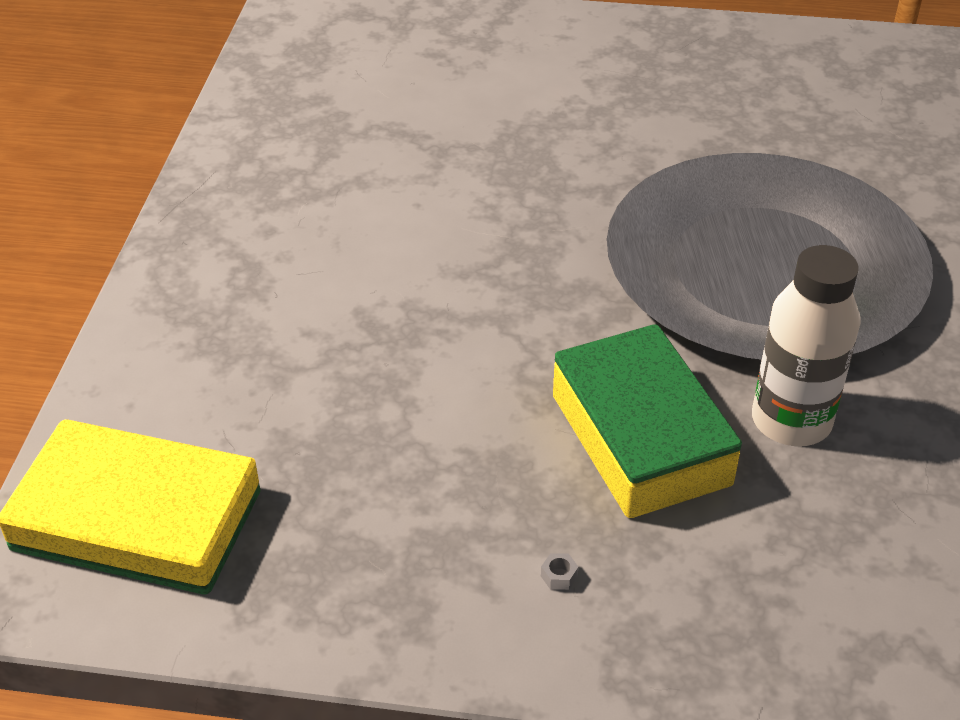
Of the plate located at column 749, row 241 and the nut located at column 559, row 579, which lies nearer to the camera? The nut.
Of the spot at column 54, row 356 and the sponge located at column 132, row 506, which lies nearer to the camera? The sponge located at column 132, row 506.
Of the spot at column 759, row 311 and the spot at column 152, row 508, which lies nearer to the camera? The spot at column 152, row 508.
